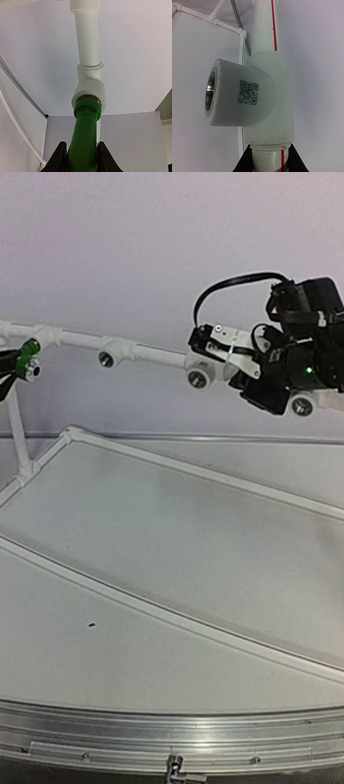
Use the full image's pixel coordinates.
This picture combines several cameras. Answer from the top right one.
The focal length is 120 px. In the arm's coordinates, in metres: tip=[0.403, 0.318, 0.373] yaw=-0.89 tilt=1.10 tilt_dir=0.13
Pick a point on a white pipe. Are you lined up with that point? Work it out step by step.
White pipe: at (266, 159)
Going straight down, the gripper lands at: (191, 132)
Error right in the image ≈ -0.021 m, after correcting for the viewing angle (in raw pixels, the point is right of the landing spot)
Error up in the image ≈ -0.006 m
Image right, in the arm's axes = (cos(yaw), sin(yaw)) = (cos(-0.89), sin(-0.89)) = (0.629, -0.777)
Image up, in the arm's axes = (-sin(yaw), cos(yaw)) = (0.777, 0.629)
Move = error right × image right + error up × image up = -0.021 × (0.629, -0.777) + (-0.006) × (0.777, 0.629) = (-0.018, 0.013) m
New position = tip + move = (0.403, 0.318) + (-0.018, 0.013) = (0.385, 0.331) m
Distance to move = √((-0.018)² + 0.013²) = 0.022 m
Lined up (within 0.02 m)? 0.022 ≥ 0.02, so no
